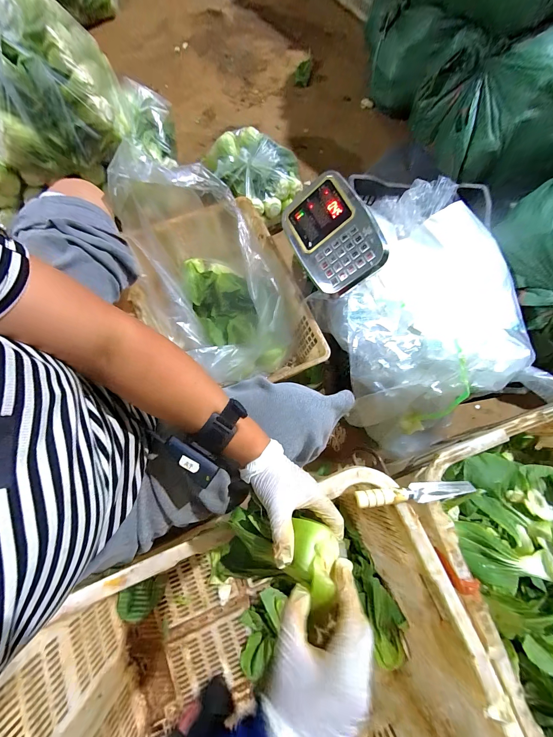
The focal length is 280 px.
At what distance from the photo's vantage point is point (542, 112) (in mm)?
765

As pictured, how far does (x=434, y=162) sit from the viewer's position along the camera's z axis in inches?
40.05

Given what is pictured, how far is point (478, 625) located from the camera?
411mm

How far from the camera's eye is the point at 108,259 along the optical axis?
1.625 ft

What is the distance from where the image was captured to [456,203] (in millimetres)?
774

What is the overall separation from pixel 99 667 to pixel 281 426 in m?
0.686

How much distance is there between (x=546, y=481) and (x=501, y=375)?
0.977 ft

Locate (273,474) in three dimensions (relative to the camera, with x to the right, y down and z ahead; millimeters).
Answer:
(-5, 119, 317)

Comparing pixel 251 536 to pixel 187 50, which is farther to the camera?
pixel 187 50

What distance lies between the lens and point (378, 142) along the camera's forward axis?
111.6cm

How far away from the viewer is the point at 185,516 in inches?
14.86

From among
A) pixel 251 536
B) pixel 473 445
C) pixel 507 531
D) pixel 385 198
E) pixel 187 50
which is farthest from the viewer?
pixel 187 50

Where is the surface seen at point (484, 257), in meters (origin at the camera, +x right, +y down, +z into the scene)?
(0.519, -0.277, 0.740)

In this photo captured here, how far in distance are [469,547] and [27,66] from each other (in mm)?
1279

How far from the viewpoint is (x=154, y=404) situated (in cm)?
31.3

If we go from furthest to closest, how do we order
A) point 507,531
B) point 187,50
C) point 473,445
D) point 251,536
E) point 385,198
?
point 187,50 → point 385,198 → point 507,531 → point 473,445 → point 251,536

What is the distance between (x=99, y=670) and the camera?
0.560m

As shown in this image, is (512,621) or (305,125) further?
(305,125)

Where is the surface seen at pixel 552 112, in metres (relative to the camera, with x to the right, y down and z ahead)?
(0.697, -0.649, 0.764)

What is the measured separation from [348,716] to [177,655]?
2.175 ft

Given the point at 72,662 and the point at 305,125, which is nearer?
the point at 72,662

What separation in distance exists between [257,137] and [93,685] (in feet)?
4.612

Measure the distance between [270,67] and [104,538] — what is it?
1.710 metres
